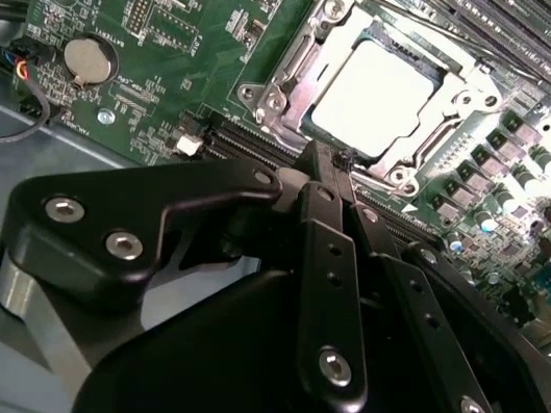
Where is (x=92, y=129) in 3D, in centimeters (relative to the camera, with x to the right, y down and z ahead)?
(-9.0, -3.8, 20.3)

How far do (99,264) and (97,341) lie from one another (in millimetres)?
12

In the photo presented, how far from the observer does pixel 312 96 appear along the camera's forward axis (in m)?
0.177

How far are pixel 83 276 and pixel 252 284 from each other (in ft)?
0.103

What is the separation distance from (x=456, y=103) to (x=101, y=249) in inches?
6.28

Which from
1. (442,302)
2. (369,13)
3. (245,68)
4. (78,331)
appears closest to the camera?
(78,331)

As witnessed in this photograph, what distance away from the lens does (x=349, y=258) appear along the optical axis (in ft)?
0.304

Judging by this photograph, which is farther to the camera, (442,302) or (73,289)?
(442,302)

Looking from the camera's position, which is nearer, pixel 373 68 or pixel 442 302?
pixel 442 302

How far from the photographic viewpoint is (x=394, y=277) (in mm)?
93

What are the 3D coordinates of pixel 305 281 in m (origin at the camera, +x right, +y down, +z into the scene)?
(0.006, 0.014, 0.079)

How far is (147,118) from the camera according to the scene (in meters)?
0.197

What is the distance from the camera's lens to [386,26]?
16.0 centimetres

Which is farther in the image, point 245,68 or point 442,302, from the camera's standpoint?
point 245,68

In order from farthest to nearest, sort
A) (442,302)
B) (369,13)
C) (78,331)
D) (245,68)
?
(245,68) > (369,13) > (442,302) > (78,331)

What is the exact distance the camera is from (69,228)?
0.230 ft

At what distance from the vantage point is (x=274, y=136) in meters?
0.195

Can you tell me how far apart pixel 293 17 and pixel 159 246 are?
0.127m

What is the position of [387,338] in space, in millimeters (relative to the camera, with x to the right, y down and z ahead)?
(23, 27, 84)

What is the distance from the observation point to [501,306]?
0.250m

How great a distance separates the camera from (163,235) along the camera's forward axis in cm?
7.9
